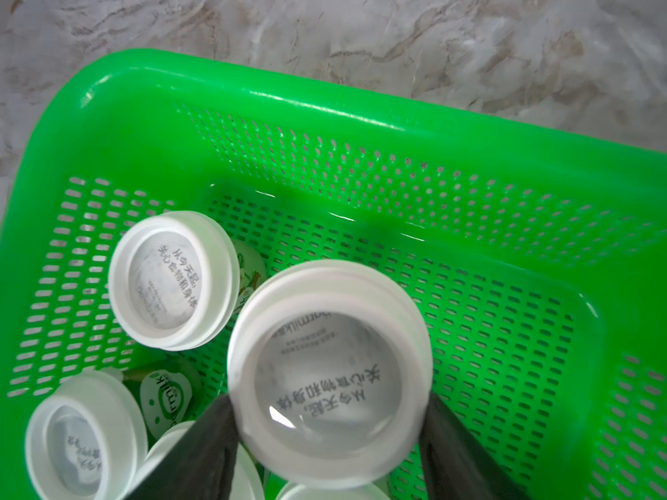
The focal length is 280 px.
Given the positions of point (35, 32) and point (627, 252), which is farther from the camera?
point (35, 32)

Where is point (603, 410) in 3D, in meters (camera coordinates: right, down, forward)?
(0.158, 0.088, 0.167)

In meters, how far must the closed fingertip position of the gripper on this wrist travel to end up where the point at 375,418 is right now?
0.016

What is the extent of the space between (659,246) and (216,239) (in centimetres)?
20.1

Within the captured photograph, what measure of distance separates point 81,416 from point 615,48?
15.42 inches

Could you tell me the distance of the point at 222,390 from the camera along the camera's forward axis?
0.213 meters

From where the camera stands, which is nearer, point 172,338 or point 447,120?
point 447,120

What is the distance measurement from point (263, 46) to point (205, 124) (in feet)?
0.380

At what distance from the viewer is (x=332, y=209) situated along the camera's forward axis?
0.683ft

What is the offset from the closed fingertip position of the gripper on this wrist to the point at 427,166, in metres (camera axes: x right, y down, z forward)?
(0.043, -0.085, 0.030)

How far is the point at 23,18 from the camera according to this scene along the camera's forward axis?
28.5 centimetres

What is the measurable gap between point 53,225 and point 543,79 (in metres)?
0.320

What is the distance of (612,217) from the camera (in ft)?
0.377

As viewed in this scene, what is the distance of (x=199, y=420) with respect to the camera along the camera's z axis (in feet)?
0.260

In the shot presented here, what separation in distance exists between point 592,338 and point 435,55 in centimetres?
20.7

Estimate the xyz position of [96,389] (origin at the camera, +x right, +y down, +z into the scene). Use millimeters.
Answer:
(-133, 73, 154)

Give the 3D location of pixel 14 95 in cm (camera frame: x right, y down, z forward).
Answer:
(-33.0, -15.0, 28.2)

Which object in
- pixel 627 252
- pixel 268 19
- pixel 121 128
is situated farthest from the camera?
pixel 268 19

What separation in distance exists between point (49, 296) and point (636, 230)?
297mm

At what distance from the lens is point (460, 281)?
0.640 ft

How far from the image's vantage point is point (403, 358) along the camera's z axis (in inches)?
3.34

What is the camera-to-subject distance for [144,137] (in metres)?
0.171

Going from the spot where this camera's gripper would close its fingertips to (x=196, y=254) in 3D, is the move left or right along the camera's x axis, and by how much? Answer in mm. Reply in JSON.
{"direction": "left", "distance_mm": 70}

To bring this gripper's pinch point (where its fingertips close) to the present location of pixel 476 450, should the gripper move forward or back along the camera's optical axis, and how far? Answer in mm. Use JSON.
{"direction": "back", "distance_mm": 27}

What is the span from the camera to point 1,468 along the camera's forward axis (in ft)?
0.510

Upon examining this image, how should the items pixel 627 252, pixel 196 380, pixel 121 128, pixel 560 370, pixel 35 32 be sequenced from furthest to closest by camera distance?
pixel 35 32, pixel 196 380, pixel 560 370, pixel 121 128, pixel 627 252

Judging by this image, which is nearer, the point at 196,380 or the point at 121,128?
the point at 121,128
